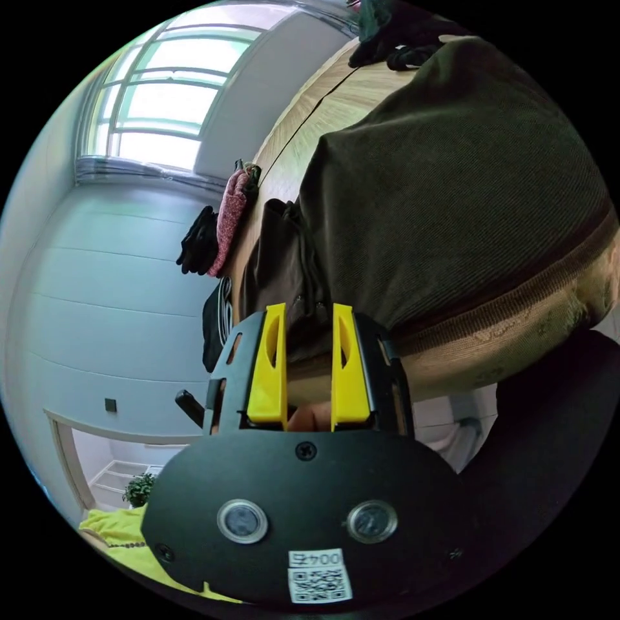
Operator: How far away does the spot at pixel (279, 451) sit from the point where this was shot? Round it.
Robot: 5 cm.
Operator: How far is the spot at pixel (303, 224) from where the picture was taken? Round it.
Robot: 28 cm.
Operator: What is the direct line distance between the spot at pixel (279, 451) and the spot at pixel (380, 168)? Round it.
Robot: 26 cm.
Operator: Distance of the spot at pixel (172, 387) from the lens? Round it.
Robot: 123 cm.
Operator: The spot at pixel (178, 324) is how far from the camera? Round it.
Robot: 145 cm.
